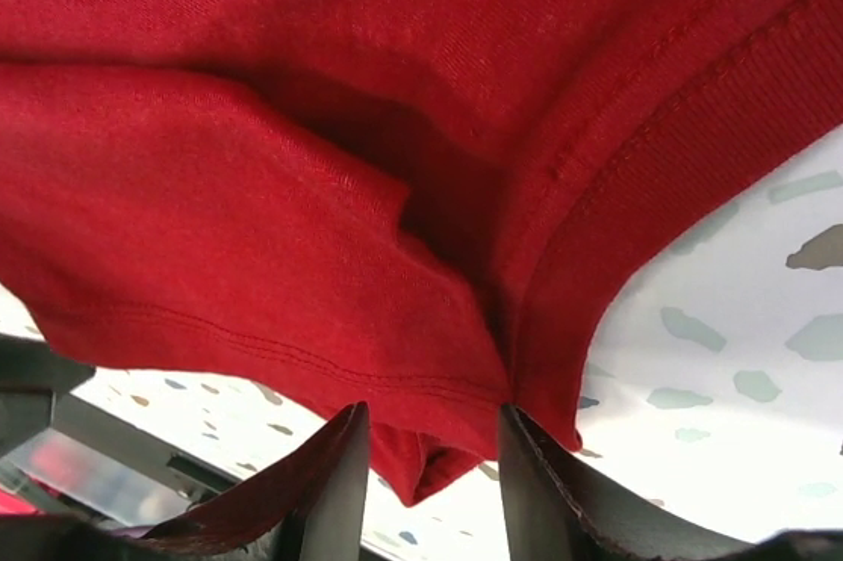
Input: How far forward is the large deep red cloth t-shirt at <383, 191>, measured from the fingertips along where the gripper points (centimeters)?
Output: 0.9
